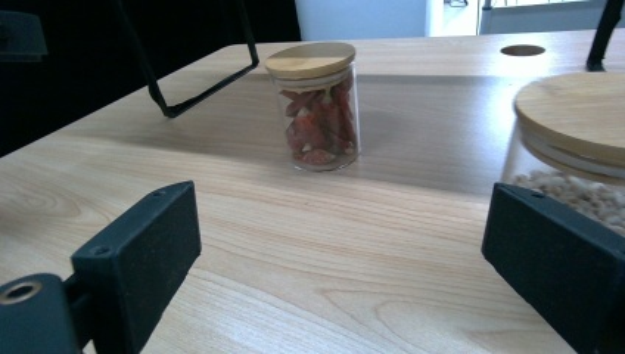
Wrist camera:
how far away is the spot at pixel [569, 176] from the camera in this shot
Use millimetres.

114 millimetres

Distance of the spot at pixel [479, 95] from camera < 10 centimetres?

no

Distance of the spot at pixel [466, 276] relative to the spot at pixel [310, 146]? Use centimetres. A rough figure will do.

14 centimetres

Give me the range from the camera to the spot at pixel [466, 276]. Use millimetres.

167 millimetres

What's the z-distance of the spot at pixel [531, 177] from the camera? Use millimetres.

129 millimetres

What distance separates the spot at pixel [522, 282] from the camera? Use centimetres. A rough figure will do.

8 centimetres

